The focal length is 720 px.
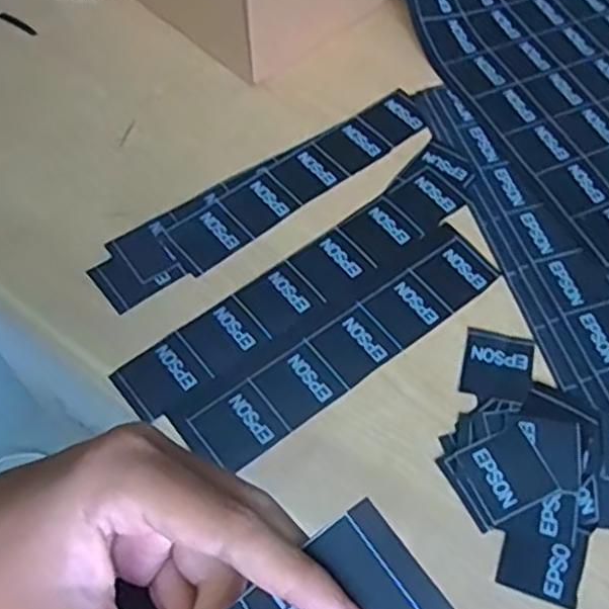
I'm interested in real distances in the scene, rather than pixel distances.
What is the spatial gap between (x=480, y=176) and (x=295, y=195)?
12.3 cm

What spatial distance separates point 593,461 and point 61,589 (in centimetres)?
27.6

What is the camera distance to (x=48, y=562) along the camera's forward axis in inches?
8.01

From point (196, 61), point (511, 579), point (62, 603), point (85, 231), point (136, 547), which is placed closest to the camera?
point (62, 603)

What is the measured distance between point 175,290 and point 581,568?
10.60 inches

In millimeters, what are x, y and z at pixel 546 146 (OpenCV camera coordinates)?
(166, -108, 493)

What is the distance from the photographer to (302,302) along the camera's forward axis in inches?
16.98

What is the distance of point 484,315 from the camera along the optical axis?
0.423 meters

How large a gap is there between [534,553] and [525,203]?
0.226 m

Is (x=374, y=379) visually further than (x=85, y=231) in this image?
No

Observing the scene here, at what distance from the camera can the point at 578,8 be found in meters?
0.573

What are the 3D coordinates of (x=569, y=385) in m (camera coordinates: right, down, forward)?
(0.148, 0.046, 0.397)

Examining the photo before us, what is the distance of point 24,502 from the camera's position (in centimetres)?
20.5

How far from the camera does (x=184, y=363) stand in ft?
1.344

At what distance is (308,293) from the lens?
435mm

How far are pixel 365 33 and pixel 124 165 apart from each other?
21.0 cm

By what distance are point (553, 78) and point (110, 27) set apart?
331 millimetres

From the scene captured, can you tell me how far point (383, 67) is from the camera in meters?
0.554

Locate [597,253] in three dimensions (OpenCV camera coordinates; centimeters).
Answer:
(18.3, -3.2, 44.6)

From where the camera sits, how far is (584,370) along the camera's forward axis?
40.2 cm

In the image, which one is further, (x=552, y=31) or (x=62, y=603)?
(x=552, y=31)

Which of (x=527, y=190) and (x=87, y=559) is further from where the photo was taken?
(x=527, y=190)

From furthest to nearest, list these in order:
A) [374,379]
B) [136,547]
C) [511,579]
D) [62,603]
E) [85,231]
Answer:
[85,231]
[374,379]
[511,579]
[136,547]
[62,603]
